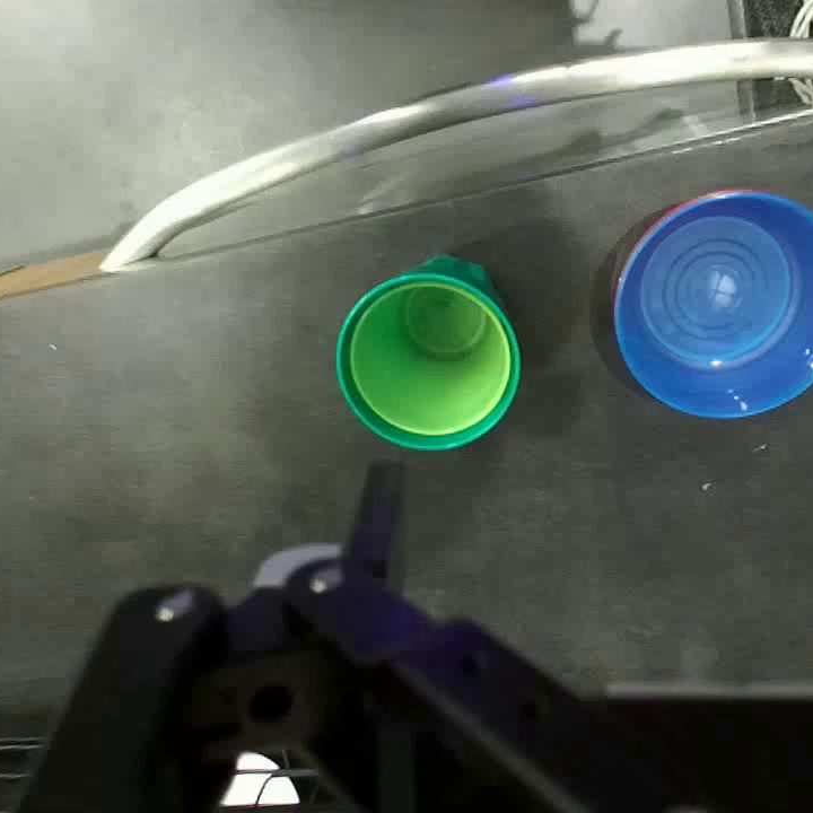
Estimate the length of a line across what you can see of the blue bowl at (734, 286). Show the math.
Real size ≈ 11.8 cm
Edge pixels: (733, 191), (733, 417)
Size in the image = 417 - 191 = 226 px
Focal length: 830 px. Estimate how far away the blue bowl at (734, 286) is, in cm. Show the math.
Depth = focal length · real size / size in the image = 830 · 11.8 / 226 = 43.3 cm
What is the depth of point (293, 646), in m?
0.11
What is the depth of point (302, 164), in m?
0.55
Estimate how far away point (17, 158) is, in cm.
130.4
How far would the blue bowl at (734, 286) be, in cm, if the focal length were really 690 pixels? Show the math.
Depth = focal length · real size / size in the image = 690 · 11.8 / 226 = 36.0 cm
